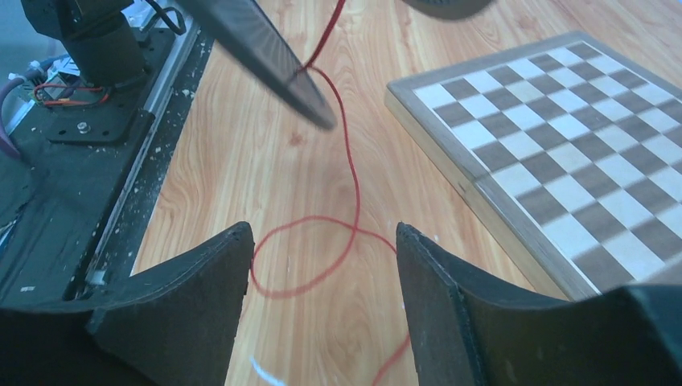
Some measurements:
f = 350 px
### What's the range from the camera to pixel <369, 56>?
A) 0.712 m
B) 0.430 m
B)

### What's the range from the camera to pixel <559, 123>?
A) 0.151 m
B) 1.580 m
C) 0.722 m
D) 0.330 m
D)

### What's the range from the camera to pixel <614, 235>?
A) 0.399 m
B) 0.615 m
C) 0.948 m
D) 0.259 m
D)

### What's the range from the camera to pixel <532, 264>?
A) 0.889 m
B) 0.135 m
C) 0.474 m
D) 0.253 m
D)

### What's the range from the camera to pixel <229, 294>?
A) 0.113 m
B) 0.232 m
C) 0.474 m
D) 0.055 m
A)

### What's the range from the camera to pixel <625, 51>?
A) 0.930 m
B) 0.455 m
B)

